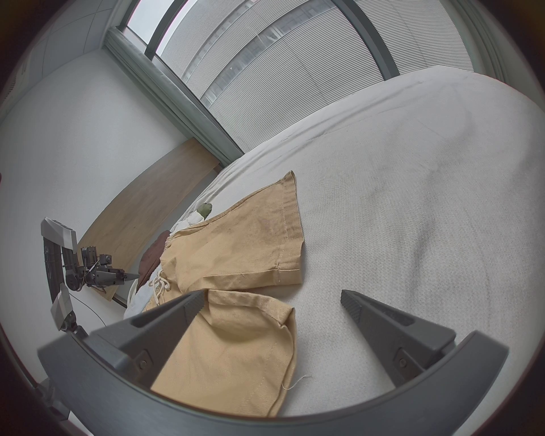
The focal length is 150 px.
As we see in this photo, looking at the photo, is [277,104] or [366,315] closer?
[366,315]

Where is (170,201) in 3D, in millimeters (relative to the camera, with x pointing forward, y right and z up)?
(1009, -792, 131)

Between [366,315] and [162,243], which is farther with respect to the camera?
[162,243]

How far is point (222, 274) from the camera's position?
144 mm

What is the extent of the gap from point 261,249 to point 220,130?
55.14 inches

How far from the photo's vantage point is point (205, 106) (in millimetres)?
1118

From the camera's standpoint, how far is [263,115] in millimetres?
1056

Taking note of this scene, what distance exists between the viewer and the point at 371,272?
90mm

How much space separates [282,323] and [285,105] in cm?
127.1

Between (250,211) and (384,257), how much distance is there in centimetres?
24.4

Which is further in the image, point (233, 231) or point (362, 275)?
point (233, 231)

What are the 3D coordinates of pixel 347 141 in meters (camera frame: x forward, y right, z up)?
(0.252, 0.150, 0.152)

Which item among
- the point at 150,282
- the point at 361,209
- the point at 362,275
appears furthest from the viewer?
the point at 150,282

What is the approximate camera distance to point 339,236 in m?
0.132

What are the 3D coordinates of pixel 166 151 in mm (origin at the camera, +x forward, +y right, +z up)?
(1102, -968, 618)

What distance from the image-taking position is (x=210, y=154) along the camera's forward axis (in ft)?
4.465

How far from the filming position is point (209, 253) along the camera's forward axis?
241mm

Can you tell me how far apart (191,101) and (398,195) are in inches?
62.07

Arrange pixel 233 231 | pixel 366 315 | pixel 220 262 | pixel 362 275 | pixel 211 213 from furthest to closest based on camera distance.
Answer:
pixel 211 213
pixel 233 231
pixel 220 262
pixel 362 275
pixel 366 315

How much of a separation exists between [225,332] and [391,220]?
187 millimetres

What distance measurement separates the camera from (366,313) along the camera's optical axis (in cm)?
6.1

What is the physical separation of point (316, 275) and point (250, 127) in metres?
1.363

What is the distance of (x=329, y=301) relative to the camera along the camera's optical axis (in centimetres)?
9.7
